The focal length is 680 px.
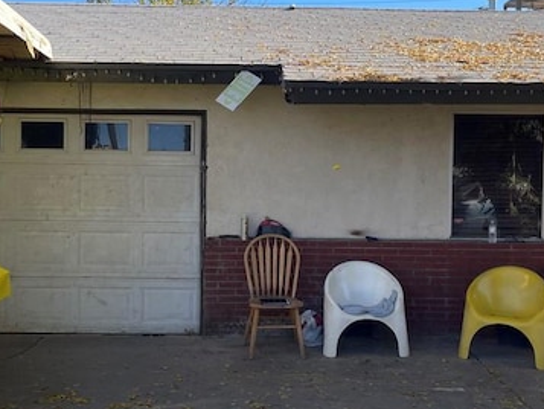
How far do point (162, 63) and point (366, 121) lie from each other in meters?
2.18

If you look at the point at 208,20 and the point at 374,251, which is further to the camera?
the point at 208,20

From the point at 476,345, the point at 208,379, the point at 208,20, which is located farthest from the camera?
the point at 208,20

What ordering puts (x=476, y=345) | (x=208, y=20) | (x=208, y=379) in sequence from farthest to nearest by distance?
(x=208, y=20) > (x=476, y=345) > (x=208, y=379)

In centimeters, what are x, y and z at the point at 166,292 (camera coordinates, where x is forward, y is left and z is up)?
(711, 110, -92)

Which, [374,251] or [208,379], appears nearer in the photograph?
[208,379]

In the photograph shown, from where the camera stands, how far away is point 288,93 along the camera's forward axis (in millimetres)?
6029

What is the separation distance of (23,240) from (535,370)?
517 cm

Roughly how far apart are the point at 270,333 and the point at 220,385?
1.53m

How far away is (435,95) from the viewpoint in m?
6.10

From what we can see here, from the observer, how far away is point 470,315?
6.24m

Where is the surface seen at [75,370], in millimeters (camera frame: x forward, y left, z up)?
(5904, 1710, -1436)

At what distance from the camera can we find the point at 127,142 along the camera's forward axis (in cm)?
707

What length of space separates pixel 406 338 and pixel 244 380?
5.45 feet

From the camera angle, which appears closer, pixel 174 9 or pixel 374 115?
pixel 374 115

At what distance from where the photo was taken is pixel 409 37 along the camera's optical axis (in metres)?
8.19

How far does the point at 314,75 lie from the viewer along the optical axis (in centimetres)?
606

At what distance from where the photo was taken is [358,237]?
278 inches

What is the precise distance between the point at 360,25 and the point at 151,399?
19.1 feet

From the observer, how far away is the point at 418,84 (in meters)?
6.03

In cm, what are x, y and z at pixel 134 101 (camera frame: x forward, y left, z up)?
(699, 143, 107)

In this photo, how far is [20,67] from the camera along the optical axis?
6.57m

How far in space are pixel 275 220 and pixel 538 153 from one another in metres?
2.86
